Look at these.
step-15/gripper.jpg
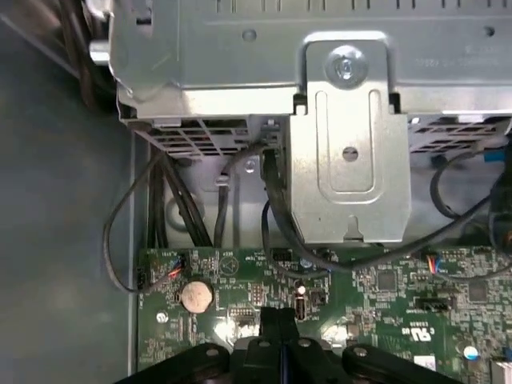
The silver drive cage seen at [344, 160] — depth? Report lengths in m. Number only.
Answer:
0.129
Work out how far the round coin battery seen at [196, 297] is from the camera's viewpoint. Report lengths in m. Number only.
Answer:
0.201
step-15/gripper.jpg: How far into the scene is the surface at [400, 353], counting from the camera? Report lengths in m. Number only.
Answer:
0.201
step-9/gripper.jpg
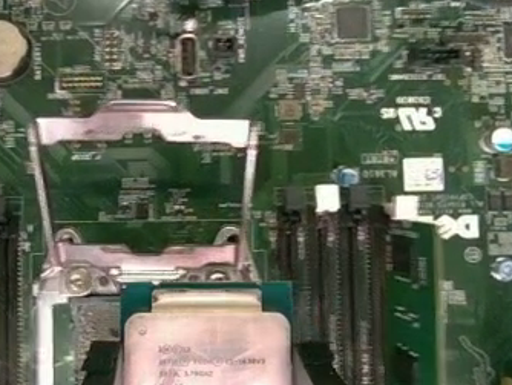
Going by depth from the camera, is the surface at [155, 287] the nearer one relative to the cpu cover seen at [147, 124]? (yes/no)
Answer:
yes
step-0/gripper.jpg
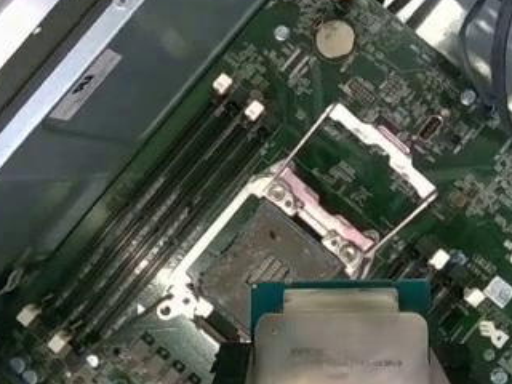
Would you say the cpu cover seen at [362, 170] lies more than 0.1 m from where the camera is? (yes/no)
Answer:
yes
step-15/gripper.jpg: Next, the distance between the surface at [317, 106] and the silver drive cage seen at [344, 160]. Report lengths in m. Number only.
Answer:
0.025
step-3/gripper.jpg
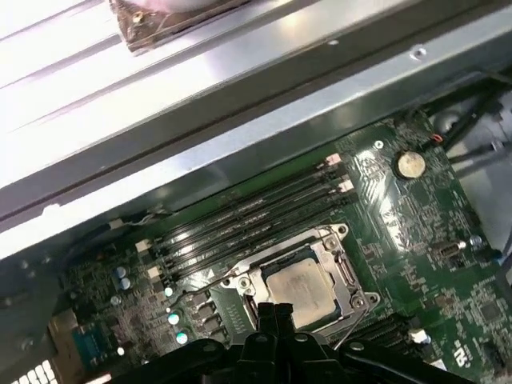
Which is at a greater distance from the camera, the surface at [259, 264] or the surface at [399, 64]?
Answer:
surface at [259, 264]
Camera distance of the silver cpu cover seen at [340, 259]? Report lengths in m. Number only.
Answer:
0.229
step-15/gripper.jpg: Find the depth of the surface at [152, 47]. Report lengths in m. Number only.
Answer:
0.130
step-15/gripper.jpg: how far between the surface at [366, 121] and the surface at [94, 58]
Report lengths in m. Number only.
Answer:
0.113
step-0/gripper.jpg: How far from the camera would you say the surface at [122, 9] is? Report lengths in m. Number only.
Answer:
0.179
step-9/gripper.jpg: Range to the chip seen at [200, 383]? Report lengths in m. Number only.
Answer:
0.159
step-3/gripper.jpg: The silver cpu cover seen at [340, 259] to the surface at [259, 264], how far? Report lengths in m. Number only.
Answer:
0.059
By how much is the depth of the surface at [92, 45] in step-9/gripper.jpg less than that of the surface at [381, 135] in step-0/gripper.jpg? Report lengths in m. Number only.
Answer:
0.114
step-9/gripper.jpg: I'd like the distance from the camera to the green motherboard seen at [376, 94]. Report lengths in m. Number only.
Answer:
0.215
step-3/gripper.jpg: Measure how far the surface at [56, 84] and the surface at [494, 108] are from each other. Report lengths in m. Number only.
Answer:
0.365
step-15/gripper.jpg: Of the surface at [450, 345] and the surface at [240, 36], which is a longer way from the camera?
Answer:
surface at [450, 345]
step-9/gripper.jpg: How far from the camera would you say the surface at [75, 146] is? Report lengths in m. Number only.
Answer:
0.201
